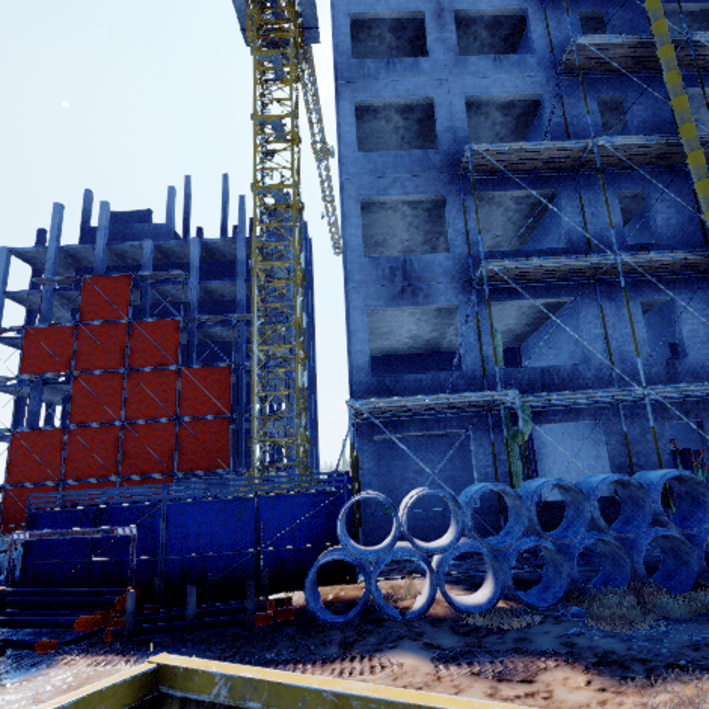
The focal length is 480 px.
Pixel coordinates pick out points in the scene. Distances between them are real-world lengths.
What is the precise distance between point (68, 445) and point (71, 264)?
18589mm

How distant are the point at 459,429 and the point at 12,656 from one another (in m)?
10.9

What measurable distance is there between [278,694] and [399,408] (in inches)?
439

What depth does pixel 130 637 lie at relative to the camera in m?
8.79

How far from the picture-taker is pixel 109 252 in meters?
44.8

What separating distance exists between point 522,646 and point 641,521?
3963 mm

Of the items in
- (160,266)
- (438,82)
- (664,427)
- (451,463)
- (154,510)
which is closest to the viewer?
(154,510)

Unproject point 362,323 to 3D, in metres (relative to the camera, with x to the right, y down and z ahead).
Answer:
(0.32, -0.98, 15.27)

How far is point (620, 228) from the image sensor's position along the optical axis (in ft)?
51.4

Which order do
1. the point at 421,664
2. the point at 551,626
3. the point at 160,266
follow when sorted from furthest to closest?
the point at 160,266
the point at 551,626
the point at 421,664

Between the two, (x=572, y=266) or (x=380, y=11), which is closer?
(x=572, y=266)

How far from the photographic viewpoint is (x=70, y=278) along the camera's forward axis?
4100cm

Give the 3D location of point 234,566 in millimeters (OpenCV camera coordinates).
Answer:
(-2510, 4515, 10581)

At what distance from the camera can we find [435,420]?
47.3 ft

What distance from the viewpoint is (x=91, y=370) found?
126 ft

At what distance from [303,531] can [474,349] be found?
24.9 ft

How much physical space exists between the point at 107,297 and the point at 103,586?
109 feet

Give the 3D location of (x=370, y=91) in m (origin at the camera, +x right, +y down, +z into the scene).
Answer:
(0.63, -9.56, 17.43)

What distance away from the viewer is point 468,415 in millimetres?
14399

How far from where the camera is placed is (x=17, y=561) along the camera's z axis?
29499 mm

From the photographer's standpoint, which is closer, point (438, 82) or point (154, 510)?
point (154, 510)

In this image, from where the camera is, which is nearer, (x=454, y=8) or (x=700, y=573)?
(x=700, y=573)

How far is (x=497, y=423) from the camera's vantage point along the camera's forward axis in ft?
46.9
